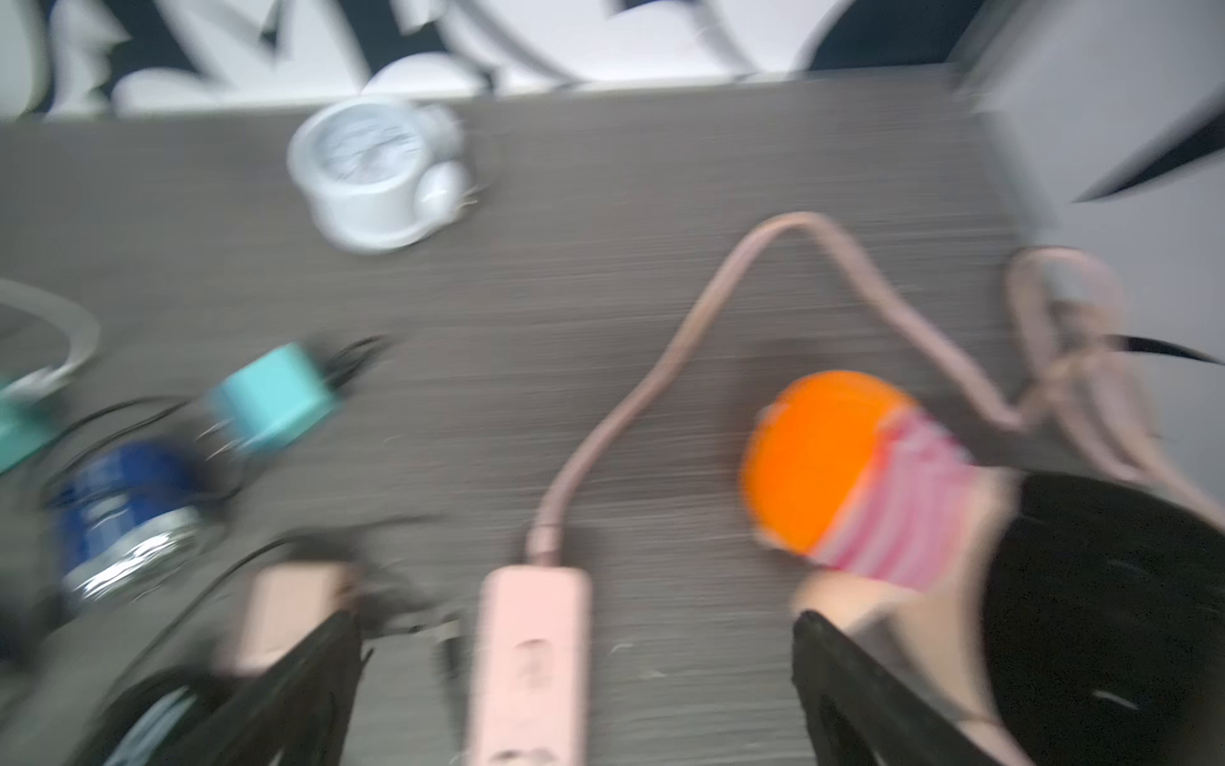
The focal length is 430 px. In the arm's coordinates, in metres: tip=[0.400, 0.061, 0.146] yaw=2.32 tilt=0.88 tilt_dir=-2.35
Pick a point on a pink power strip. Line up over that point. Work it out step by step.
Pink power strip: pixel (533, 645)
Where the gripper would land: (608, 607)
Error right in the picture ≈ -0.033 m
Error up in the picture ≈ -0.013 m
Picture right, in the arm's axes = (cos(yaw), sin(yaw)) = (cos(2.32), sin(2.32)) = (-0.681, 0.732)
Picture up, in the arm's axes = (-sin(yaw), cos(yaw)) = (-0.732, -0.681)
Move = error right × picture right + error up × picture up = -0.033 × (-0.681, 0.732) + (-0.013) × (-0.732, -0.681) = (0.032, -0.015) m
Goal = tip + move = (0.400, 0.061) + (0.032, -0.015) = (0.432, 0.046) m
Distance to move = √(0.032² + (-0.015)²) = 0.035 m
Lined up before the move (within 0.02 m)? 0.035 ≥ 0.02, so no
